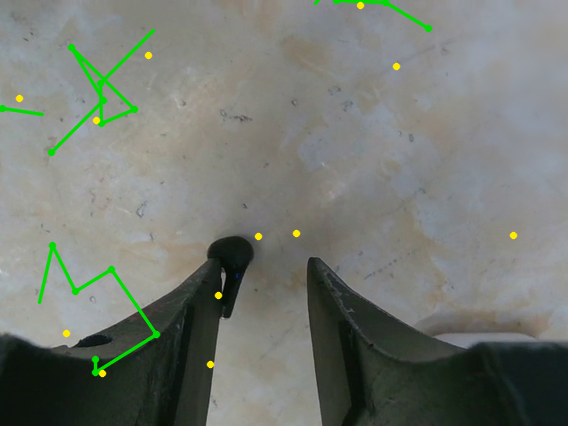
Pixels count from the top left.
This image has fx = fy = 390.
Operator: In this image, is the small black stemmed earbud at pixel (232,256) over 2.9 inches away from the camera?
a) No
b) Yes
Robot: b) Yes
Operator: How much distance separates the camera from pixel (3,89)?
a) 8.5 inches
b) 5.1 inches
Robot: b) 5.1 inches
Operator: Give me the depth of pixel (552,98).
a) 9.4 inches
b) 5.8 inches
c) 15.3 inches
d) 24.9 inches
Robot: b) 5.8 inches
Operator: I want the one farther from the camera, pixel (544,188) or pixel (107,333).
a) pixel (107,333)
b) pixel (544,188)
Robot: b) pixel (544,188)
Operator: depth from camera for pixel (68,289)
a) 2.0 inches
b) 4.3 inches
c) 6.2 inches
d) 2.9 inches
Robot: c) 6.2 inches
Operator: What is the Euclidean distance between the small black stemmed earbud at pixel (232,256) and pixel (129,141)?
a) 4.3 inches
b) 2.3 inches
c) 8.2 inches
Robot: b) 2.3 inches
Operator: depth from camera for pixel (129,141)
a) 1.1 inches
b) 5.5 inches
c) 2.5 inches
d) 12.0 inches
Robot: b) 5.5 inches
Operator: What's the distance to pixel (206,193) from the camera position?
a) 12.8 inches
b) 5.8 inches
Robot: b) 5.8 inches
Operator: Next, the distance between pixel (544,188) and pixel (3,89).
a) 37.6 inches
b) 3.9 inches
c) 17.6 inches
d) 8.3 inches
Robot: d) 8.3 inches
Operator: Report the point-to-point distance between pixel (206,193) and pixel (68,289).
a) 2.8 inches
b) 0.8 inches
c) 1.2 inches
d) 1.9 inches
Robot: a) 2.8 inches
